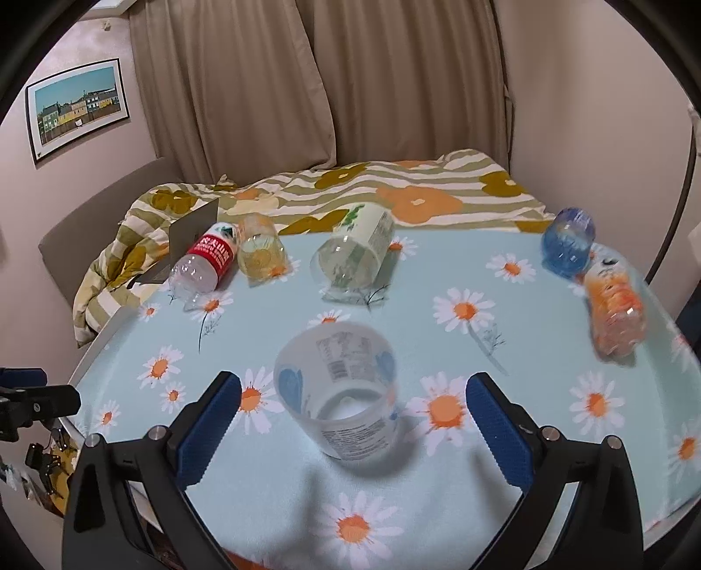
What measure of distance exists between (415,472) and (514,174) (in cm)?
154.9

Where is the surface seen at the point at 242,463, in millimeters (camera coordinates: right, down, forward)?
(-80, 120, 158)

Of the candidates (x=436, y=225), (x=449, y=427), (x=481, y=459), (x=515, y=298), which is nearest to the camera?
(x=481, y=459)

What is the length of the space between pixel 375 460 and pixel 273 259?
0.826 feet

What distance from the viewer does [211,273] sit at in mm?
307

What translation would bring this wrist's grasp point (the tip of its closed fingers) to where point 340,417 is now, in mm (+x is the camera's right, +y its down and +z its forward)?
(-9, 49, 52)

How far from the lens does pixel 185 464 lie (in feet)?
0.191

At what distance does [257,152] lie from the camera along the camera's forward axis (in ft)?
4.614

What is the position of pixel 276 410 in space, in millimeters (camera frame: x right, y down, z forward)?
(-59, 87, 192)

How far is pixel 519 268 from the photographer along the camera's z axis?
0.889 ft

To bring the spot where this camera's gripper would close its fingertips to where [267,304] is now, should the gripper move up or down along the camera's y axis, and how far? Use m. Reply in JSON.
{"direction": "up", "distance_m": 0.030}

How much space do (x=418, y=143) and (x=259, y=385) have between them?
1545 mm

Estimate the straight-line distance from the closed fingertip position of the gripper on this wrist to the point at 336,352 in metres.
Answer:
0.034

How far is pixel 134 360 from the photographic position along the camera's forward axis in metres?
0.249

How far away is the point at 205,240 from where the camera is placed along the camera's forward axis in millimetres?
318

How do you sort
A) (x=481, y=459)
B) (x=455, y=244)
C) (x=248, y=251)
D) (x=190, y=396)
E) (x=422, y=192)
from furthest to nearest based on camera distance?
1. (x=422, y=192)
2. (x=455, y=244)
3. (x=248, y=251)
4. (x=190, y=396)
5. (x=481, y=459)

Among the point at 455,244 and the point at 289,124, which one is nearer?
the point at 455,244

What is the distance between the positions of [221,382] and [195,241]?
2.960ft

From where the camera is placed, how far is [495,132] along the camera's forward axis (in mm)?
1137

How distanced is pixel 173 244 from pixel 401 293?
2.434 feet

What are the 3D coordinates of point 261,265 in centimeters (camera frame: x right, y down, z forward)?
(-11.1, -4.1, 31.6)

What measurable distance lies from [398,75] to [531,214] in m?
1.078

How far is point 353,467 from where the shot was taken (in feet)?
0.496

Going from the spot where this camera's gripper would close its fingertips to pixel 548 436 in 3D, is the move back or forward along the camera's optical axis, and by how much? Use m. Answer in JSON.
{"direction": "back", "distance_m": 0.069}

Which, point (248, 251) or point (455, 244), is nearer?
point (248, 251)

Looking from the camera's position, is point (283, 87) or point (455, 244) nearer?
point (455, 244)

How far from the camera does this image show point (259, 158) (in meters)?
1.433
